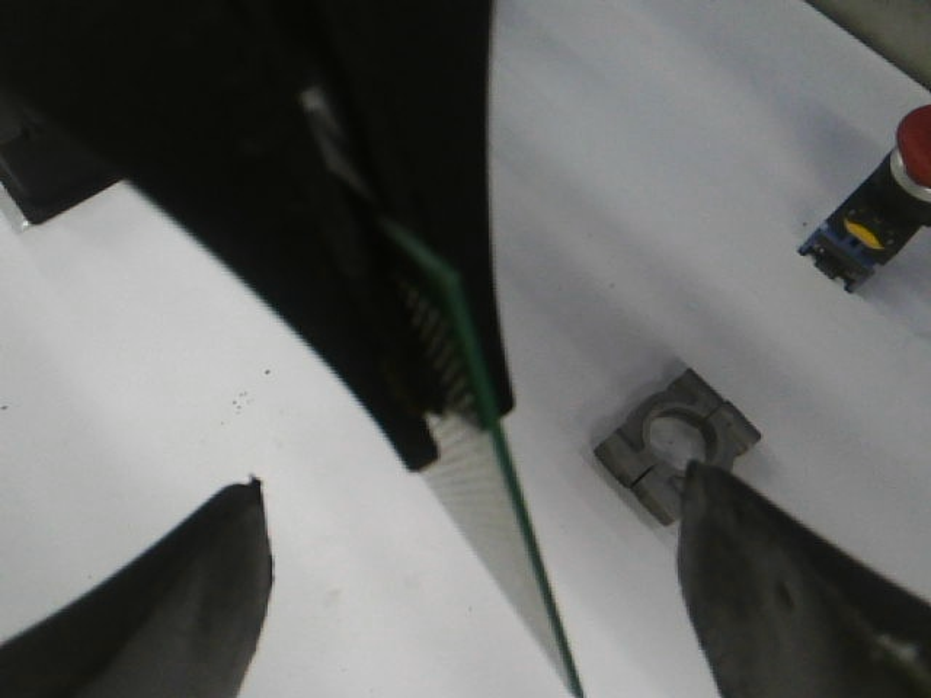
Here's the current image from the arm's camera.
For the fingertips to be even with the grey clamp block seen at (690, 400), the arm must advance 14.7 centimeters.
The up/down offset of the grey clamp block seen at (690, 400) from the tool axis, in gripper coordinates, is 4.9 centimeters down.
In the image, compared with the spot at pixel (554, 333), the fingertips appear lower.
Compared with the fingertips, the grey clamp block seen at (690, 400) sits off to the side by 8.5 centimeters right.
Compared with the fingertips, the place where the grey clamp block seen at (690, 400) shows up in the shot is higher.
